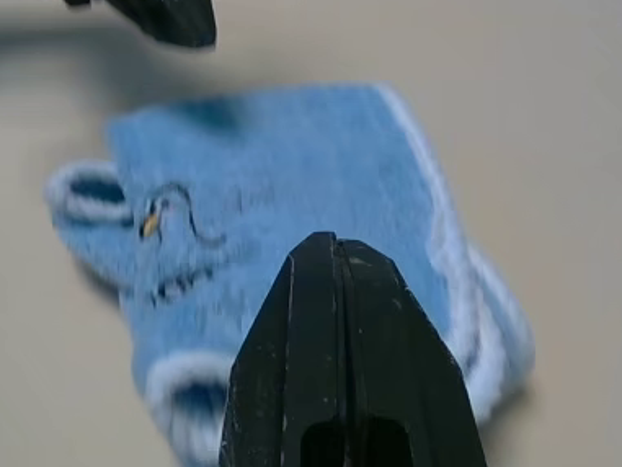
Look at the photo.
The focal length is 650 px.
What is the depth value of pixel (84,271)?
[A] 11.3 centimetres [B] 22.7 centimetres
B
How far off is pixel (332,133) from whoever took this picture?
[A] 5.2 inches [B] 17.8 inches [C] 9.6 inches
C
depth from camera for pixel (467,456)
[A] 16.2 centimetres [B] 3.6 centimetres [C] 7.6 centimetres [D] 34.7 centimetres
C
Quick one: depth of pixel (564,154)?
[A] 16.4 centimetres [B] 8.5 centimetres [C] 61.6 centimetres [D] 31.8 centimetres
D
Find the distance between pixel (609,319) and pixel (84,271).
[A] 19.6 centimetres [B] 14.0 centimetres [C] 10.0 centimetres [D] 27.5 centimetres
A
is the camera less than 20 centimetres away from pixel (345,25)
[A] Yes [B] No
B
